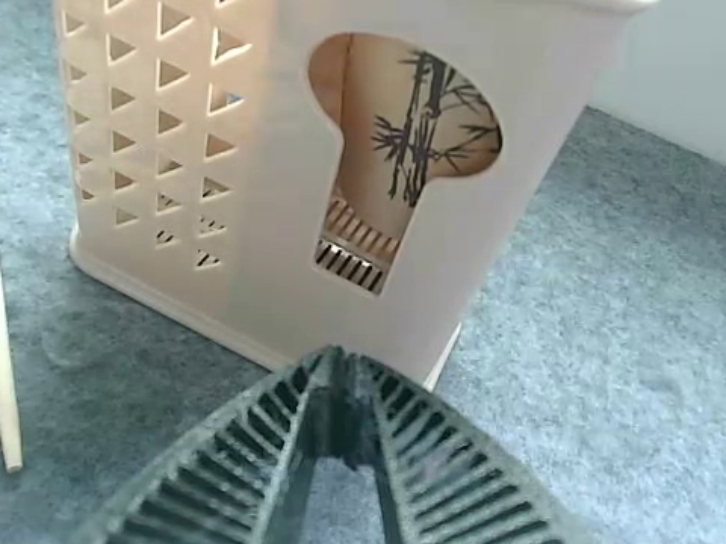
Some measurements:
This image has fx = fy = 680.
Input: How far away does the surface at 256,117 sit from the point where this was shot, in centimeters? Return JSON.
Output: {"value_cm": 17.2}
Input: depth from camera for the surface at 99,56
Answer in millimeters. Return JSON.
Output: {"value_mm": 183}
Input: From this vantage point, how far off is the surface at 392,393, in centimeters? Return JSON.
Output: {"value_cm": 11.9}
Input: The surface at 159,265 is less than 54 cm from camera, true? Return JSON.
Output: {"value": true}
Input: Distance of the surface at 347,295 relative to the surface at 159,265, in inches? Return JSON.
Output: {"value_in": 2.8}
